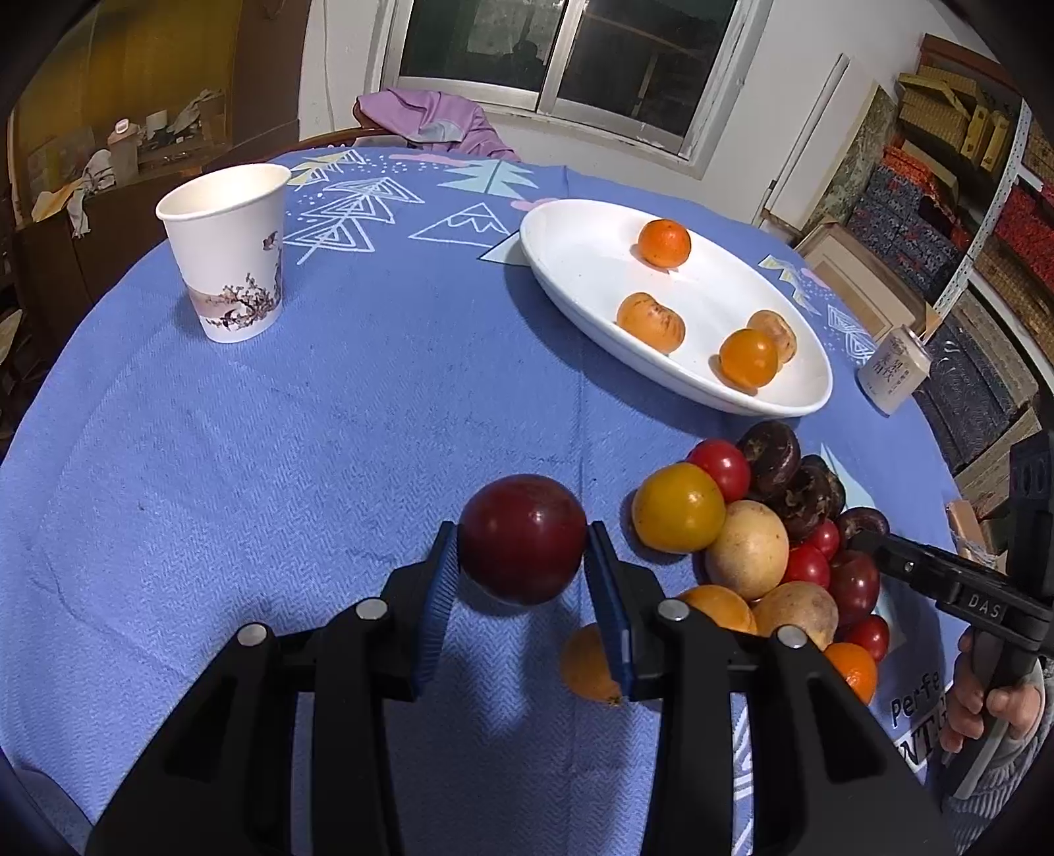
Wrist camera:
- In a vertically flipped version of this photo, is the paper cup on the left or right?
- Left.
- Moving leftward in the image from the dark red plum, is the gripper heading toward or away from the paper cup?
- Toward.
